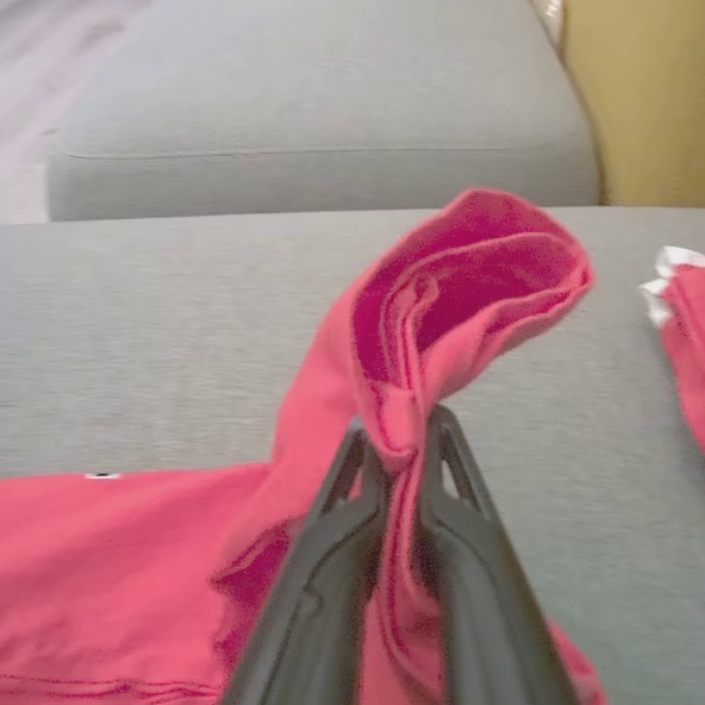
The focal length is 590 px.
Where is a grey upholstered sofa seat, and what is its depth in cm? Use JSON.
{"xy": [334, 76], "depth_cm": 58.1}
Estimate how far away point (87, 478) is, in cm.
23.0
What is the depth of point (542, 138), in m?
0.555
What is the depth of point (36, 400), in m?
0.273
